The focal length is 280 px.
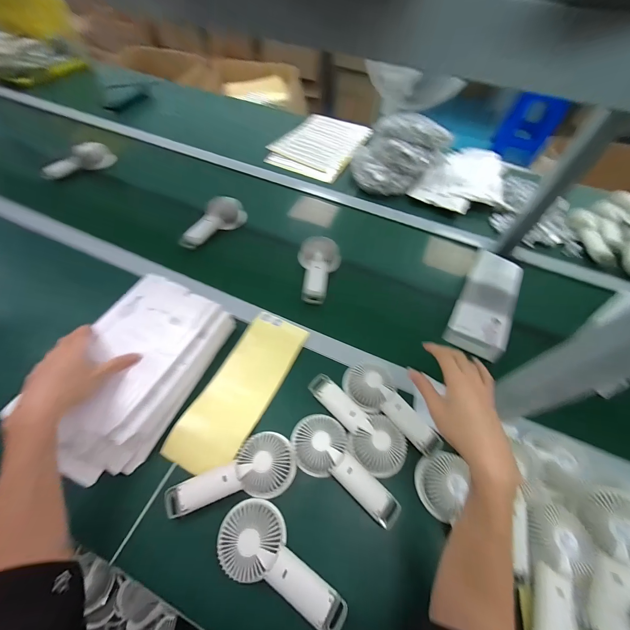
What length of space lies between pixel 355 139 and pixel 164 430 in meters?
1.022

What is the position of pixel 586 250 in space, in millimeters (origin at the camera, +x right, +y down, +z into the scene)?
(664, -158, 694)

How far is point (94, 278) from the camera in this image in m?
1.088

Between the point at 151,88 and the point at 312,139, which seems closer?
the point at 312,139

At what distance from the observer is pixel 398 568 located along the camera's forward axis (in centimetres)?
39.3

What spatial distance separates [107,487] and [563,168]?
0.962 metres

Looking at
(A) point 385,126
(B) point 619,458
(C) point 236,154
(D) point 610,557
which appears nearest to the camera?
(D) point 610,557

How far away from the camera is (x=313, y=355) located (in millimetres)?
541

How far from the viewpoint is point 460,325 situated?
550 mm

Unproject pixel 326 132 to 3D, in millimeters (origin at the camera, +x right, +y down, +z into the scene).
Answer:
(38, -613, 950)

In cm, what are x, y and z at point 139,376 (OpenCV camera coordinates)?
(-27.4, 9.6, 44.4)

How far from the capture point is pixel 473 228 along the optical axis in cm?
74.8

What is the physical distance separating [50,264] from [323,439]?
3.611 ft

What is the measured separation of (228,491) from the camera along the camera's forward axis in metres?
0.402

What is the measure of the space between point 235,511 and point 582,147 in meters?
0.819

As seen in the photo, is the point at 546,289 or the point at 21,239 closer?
the point at 546,289

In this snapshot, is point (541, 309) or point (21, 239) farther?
point (21, 239)

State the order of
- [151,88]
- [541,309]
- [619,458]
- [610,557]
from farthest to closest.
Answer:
[151,88] > [541,309] > [619,458] > [610,557]

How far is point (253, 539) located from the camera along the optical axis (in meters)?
0.361

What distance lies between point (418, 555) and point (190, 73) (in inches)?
82.16

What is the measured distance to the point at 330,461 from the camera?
41.6cm

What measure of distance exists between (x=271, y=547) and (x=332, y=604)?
0.315 feet

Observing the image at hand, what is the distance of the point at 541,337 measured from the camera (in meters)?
0.602
